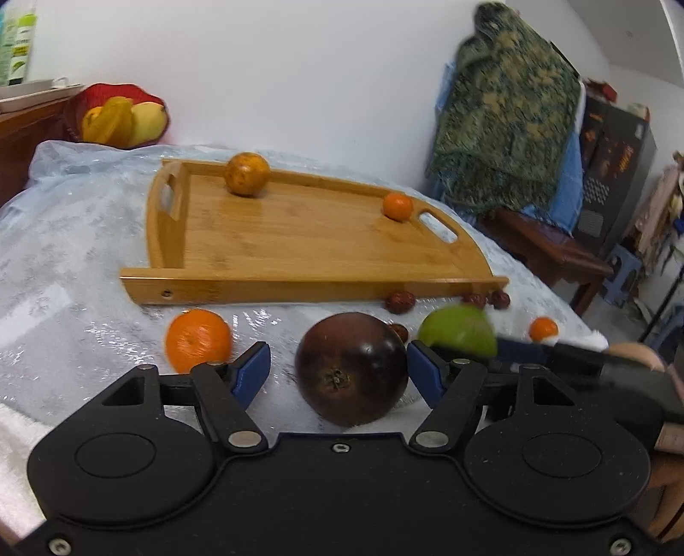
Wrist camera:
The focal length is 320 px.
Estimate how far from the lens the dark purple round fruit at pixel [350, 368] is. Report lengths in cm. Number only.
12

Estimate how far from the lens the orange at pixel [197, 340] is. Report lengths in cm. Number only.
16

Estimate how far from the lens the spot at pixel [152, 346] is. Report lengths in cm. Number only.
17

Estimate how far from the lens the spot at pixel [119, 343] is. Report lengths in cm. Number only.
16

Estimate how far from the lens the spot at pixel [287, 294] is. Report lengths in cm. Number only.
23

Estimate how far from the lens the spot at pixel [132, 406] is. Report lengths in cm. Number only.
6

